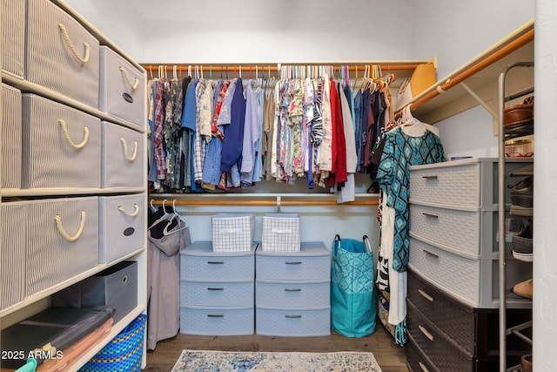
Q: Checking: how far is the red garment @ <337, 140> from my camera right now? A rough figure will do.
A: 2.0m.
Q: When you look at this photo, can you tell me which of the two, the wooden closet rod @ <276, 69> or the hanging clothing @ <399, 181>, is positioned farther away from the camera that took it?
A: The wooden closet rod.
Q: I need to know: is the spot at <200, 226> nearer the camera than the clothes hanger @ <171, 221> is? Return a boolean.
A: False
Q: how far away is the white plaid storage bin @ <232, 232> from the camera in this shot
A rough figure will do.
A: 2.1m.
Q: distance camera the white fabric storage bin @ <60, 240>
A rough figure will do.
A: 1.2m.
